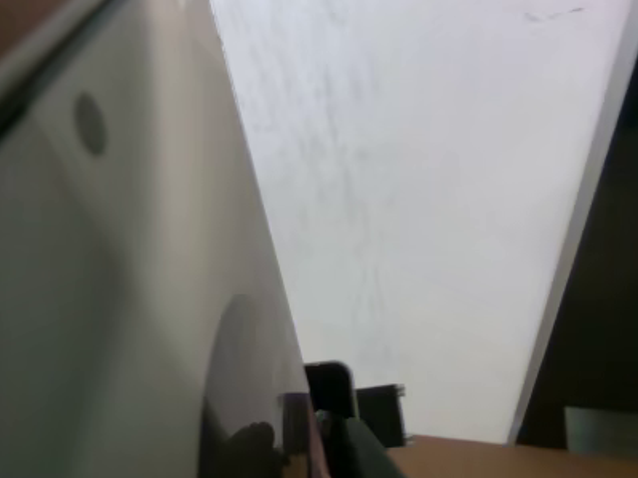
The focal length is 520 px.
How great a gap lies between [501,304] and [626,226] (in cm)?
16.7

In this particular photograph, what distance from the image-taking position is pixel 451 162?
0.474 meters

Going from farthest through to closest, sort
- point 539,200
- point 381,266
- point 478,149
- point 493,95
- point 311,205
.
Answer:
1. point 381,266
2. point 311,205
3. point 539,200
4. point 478,149
5. point 493,95

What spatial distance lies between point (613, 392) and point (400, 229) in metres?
0.544

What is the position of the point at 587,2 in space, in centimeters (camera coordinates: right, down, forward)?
(17.7, -15.6, 35.0)

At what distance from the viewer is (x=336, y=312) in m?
0.693

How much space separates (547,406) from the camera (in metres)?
0.885

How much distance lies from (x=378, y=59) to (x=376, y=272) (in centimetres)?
28.3

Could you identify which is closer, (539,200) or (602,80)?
(602,80)

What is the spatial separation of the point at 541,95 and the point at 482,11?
0.291ft

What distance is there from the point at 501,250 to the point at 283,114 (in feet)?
0.909

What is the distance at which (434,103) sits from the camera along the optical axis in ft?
1.395

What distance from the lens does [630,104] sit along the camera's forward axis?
16.38 inches

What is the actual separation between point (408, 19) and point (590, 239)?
0.328 m

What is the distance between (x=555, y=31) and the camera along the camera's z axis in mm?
367

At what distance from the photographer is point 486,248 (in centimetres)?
56.5

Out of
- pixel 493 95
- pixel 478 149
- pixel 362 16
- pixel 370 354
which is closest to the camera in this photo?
pixel 362 16

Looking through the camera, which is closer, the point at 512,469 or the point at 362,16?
the point at 362,16

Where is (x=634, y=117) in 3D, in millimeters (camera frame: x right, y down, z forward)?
(256, -99, 431)

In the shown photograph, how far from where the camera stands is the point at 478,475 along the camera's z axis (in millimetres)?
998

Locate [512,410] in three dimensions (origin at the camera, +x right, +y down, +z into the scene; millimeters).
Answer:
(330, 293, 889)

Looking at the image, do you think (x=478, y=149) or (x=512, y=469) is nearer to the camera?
(x=478, y=149)

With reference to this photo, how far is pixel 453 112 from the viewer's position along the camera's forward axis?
0.431 meters
